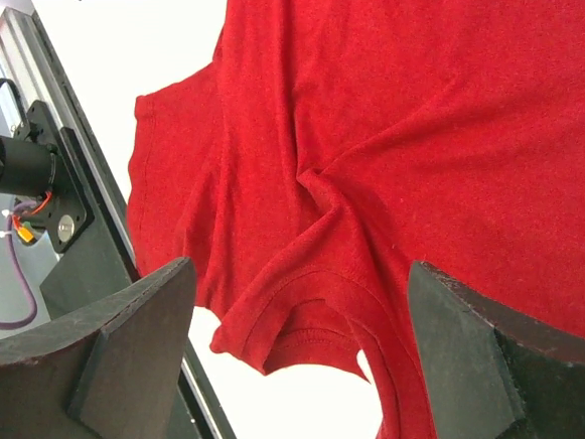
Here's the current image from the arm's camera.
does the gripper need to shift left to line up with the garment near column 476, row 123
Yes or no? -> no
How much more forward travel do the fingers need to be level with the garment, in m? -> 0.138
